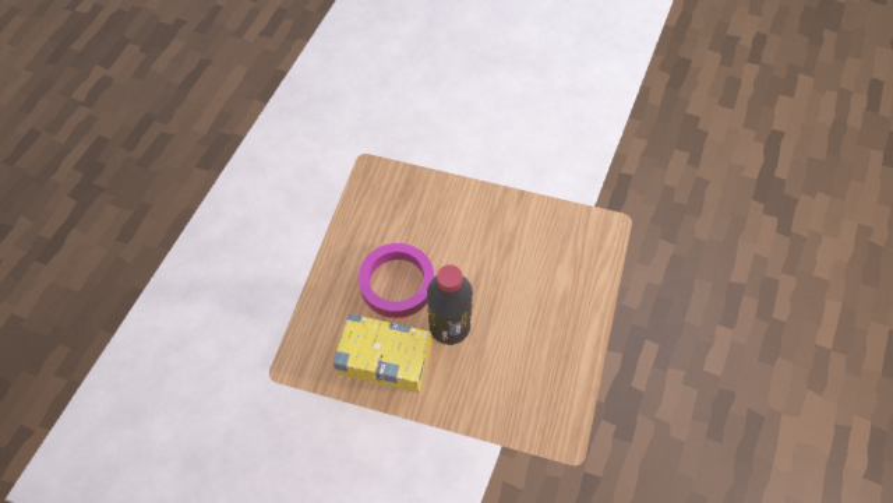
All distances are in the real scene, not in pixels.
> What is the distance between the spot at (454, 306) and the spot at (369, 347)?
about 13.2 cm
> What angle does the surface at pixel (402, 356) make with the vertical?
about 90 deg
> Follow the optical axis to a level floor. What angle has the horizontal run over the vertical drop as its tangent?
about 29 deg
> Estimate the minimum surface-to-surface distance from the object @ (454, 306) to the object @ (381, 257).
about 1.6 cm
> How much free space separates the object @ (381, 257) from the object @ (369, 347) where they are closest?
about 2.3 cm
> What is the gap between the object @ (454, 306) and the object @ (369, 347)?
about 0.8 cm
